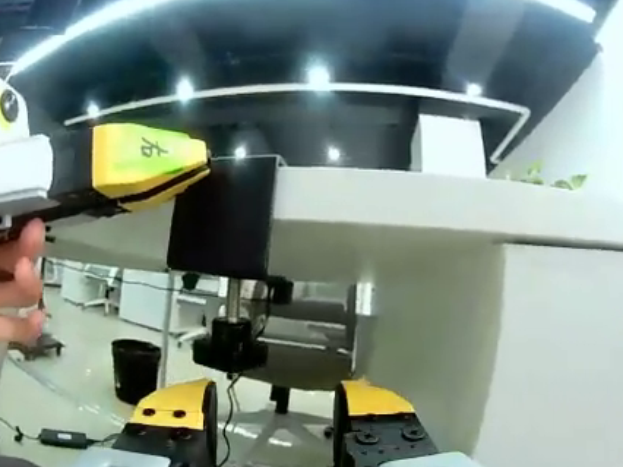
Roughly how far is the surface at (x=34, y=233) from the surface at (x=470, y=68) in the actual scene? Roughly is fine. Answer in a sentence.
From the surface at (x=34, y=233) to the surface at (x=470, y=68) it is 11 feet.

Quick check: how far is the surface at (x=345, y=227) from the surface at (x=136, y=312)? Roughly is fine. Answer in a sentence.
The distance from the surface at (x=345, y=227) to the surface at (x=136, y=312) is 8 feet.

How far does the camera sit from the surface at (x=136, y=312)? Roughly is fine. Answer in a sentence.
The depth of the surface at (x=136, y=312) is 7 feet.

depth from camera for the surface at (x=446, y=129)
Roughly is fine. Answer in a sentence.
The distance from the camera to the surface at (x=446, y=129) comes out to 10 feet.

